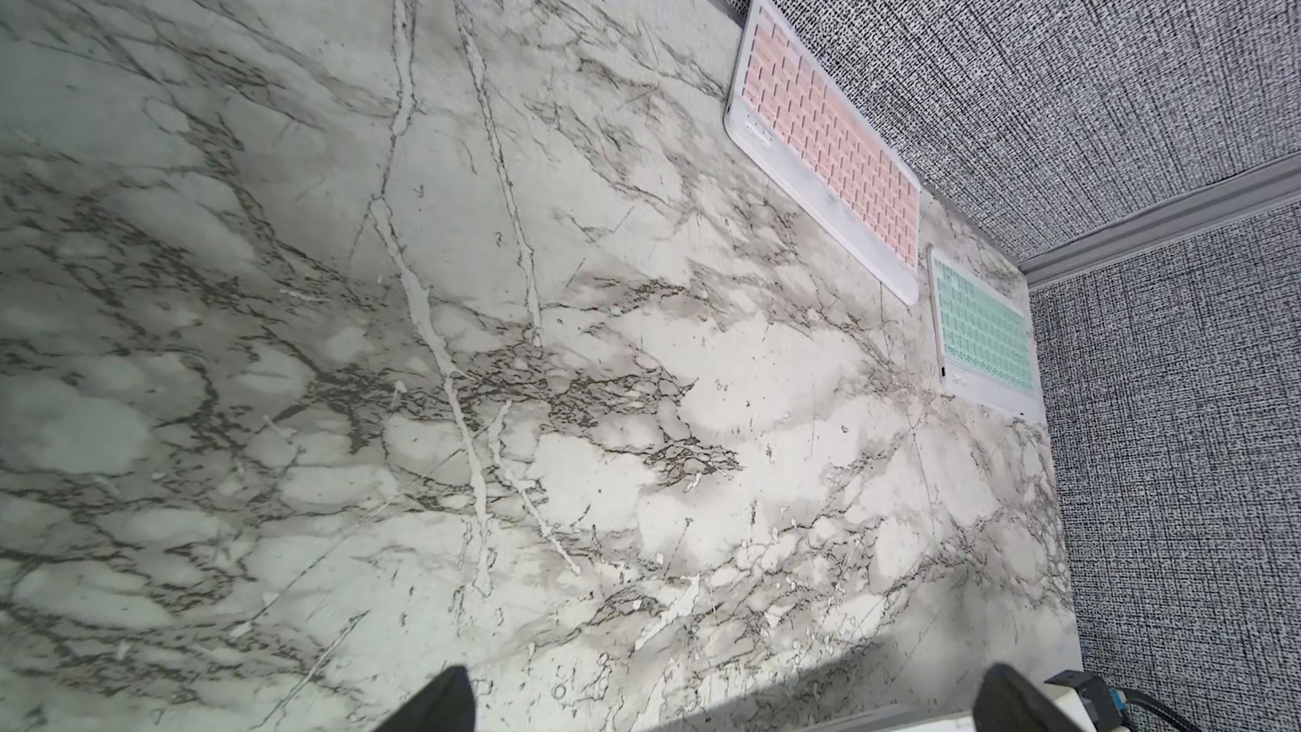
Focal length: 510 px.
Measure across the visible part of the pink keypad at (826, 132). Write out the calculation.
True size ≈ 23.1 cm
Edge pixels: (751, 48), (916, 233)
Size in pixels = √((916 - 751)² + (233 - 48)²) = 248 px
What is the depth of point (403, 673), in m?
0.18
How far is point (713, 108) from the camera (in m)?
0.36
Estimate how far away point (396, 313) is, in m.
0.20
